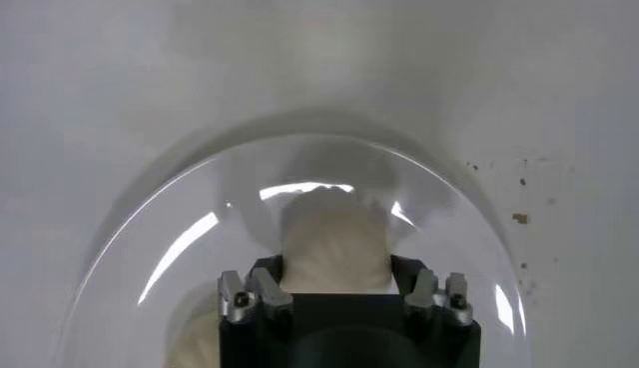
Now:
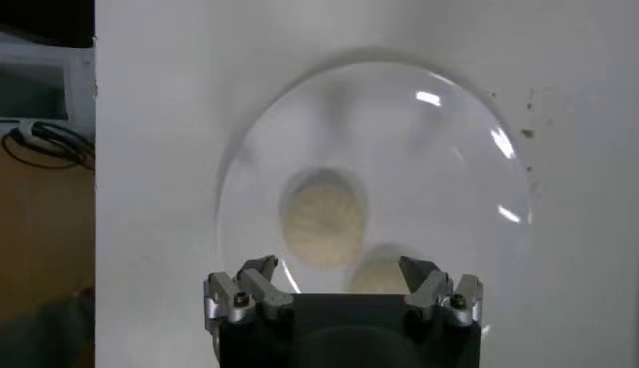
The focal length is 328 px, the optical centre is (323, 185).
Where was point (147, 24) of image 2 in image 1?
out of view
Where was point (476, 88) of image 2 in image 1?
[451, 162]
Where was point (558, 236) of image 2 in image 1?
[564, 352]
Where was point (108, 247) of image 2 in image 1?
out of view
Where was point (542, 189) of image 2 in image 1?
[541, 291]
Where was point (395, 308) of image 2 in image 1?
on the gripper
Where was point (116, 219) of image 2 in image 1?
out of view
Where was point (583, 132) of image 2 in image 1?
[592, 214]
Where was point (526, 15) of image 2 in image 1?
[514, 67]
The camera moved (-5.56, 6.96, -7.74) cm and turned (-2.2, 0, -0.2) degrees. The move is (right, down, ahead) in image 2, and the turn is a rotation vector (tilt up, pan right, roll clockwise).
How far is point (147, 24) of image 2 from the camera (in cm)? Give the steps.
Same point in image 1: out of view, so can't triangulate
Depth ≈ 28.5 cm
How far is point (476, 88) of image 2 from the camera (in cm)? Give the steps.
Same point in image 1: (451, 162)
Lens distortion: small
Without the rotation = (451, 162) rotated by (2.2, 0, 0.2) degrees = (452, 150)
Parallax in y = 150 - 88 = 62 px
Pixels from centre = 150 - 185 = -35 px
Depth = (focal length * move down - pixels from centre * move ahead) / parallax = (328 * 6.96 - (-35) * (-7.74)) / 62 = (2282.88 - 270.9) / 62 = 2011.98 / 62 = 32.5 cm
